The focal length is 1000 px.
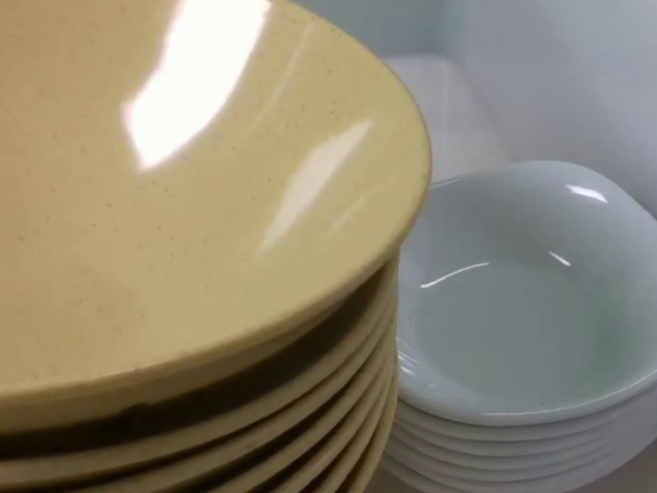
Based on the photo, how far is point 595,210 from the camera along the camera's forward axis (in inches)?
15.26

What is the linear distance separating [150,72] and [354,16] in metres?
0.286

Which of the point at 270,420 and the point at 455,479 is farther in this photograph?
the point at 455,479

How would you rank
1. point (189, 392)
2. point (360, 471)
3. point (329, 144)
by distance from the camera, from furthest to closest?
point (329, 144)
point (360, 471)
point (189, 392)

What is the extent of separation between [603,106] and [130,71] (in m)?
0.212

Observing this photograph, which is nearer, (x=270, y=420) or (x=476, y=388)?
(x=270, y=420)

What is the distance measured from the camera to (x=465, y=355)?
35.5 cm

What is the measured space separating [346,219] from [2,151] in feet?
0.443

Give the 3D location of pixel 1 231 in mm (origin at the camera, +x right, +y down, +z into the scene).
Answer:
(-107, -5, 347)

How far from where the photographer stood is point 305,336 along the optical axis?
22.9 cm

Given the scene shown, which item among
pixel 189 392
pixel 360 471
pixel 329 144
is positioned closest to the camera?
pixel 189 392

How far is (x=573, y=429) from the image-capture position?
1.017 feet

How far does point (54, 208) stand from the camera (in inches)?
13.81

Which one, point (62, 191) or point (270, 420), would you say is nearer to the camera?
point (270, 420)

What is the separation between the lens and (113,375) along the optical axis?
0.186 metres

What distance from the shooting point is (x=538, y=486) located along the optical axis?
0.323 meters

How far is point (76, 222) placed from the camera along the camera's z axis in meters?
0.349

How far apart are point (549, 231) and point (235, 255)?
139 millimetres

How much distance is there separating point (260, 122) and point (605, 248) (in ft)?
0.471

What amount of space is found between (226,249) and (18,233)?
74 mm

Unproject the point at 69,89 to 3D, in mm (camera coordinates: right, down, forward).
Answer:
(-88, -53, 358)

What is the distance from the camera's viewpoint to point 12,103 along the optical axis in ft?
1.167

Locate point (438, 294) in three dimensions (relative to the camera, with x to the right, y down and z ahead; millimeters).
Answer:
(42, 19, 384)
